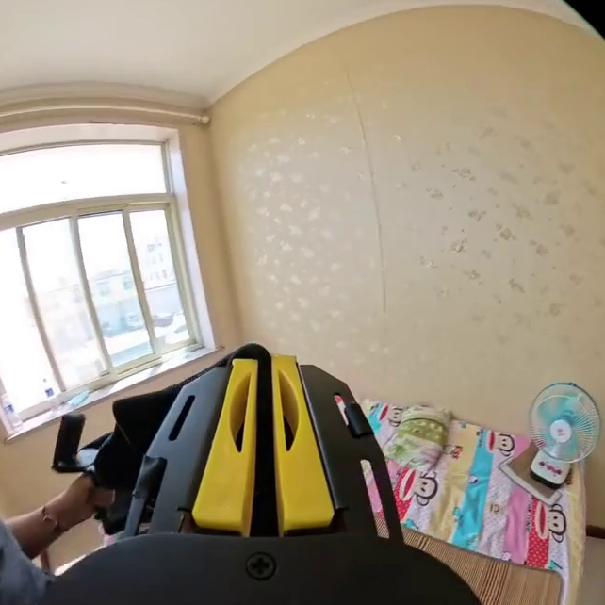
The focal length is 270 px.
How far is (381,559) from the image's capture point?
0.119 ft

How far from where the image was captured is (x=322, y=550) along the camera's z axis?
0.038 metres

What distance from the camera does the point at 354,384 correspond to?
1.774 m

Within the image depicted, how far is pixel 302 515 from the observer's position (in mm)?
51

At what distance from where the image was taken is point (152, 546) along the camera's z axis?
0.032 meters
